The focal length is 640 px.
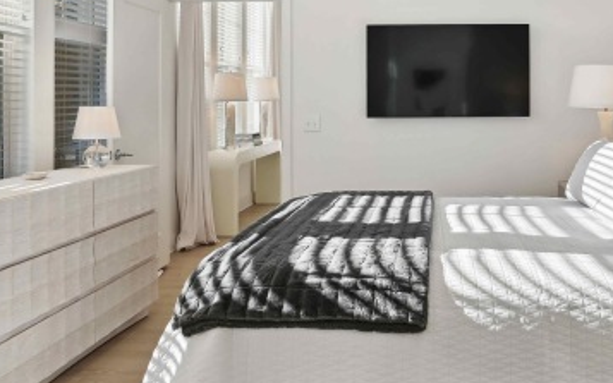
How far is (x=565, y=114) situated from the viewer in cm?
452

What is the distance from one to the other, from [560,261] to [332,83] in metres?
3.09

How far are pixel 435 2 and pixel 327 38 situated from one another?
2.83 feet

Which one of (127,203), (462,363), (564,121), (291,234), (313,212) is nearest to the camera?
(462,363)

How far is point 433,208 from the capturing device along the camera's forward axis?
10.3 feet

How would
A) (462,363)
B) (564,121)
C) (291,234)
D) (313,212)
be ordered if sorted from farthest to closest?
(564,121), (313,212), (291,234), (462,363)

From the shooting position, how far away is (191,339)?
2031mm

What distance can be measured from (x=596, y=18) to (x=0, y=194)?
3.84m

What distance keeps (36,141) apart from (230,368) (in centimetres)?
240

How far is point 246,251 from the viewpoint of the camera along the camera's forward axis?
7.90ft

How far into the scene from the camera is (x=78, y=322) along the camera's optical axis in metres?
3.40

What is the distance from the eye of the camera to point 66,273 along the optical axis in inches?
130

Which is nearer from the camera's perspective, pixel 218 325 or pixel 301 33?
pixel 218 325

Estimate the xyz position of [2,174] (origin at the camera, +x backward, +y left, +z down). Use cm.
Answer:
(-381, 153, -12)

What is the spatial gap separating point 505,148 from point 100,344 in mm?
2860

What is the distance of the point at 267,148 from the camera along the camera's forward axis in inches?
296

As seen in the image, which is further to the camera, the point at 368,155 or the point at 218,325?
the point at 368,155

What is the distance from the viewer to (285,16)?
4905mm

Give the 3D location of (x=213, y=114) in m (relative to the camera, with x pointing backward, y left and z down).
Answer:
(-6.97, 0.91, -0.82)

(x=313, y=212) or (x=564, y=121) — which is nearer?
(x=313, y=212)

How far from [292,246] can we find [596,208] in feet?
4.84

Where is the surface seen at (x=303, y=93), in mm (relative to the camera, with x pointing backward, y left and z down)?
(-4937, 7, -744)

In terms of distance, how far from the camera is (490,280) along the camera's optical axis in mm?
1988
